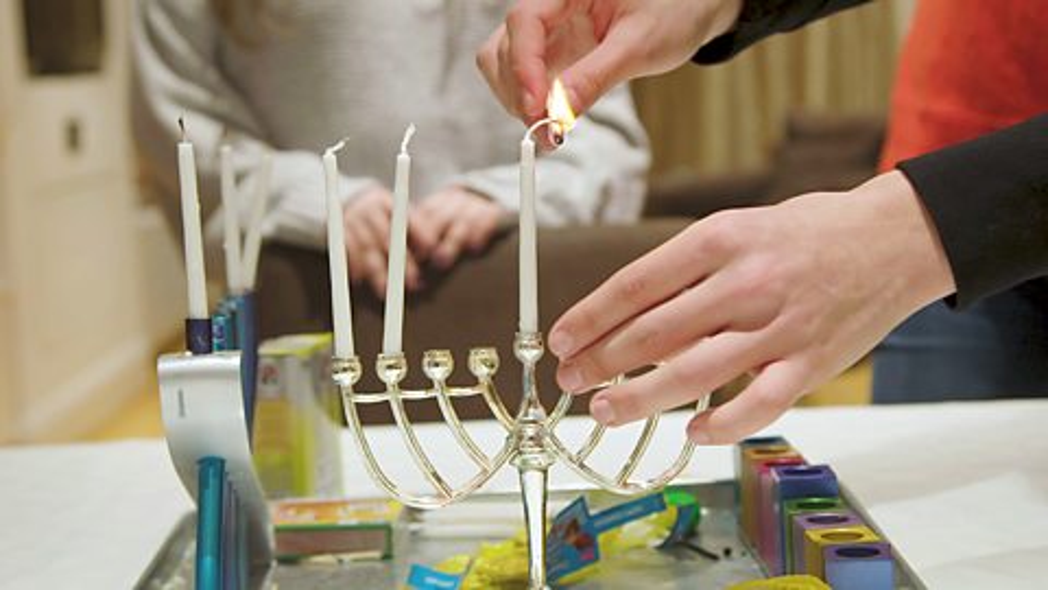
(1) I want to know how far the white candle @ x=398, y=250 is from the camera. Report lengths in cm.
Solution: The distance from the camera to the white candle @ x=398, y=250 is 98.1cm.
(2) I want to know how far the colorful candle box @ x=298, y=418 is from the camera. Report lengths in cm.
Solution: The distance from the camera to the colorful candle box @ x=298, y=418 is 123.2cm.
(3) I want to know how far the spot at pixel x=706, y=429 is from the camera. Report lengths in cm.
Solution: The distance from the camera to the spot at pixel x=706, y=429 is 97.1cm.
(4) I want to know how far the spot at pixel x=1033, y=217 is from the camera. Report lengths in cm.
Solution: The distance from the camera to the spot at pixel x=1033, y=217 is 100.9cm.
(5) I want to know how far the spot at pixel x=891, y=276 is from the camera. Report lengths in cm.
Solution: The distance from the camera to the spot at pixel x=891, y=276 is 97.9cm.
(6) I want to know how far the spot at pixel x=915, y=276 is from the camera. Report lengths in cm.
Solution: The distance from the camera to the spot at pixel x=915, y=276 is 98.7cm.
